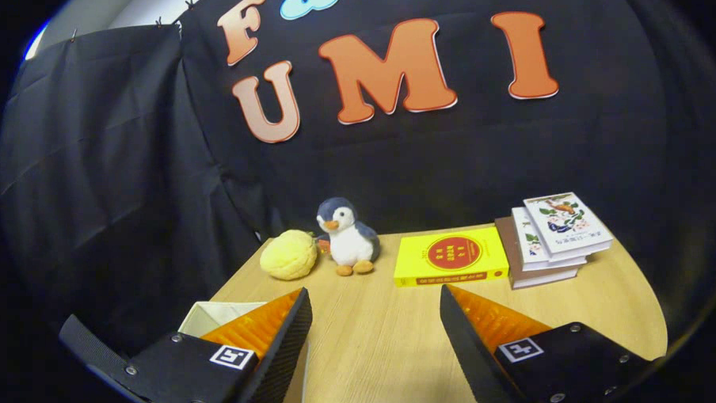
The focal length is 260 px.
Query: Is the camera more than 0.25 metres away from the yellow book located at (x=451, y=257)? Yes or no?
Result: yes
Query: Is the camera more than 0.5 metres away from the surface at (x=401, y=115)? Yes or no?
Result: yes
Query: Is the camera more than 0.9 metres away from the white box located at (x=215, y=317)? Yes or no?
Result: no
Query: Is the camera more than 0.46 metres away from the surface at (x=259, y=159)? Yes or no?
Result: yes
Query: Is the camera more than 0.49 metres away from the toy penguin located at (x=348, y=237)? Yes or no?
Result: yes
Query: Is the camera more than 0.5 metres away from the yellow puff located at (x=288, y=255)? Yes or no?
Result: yes
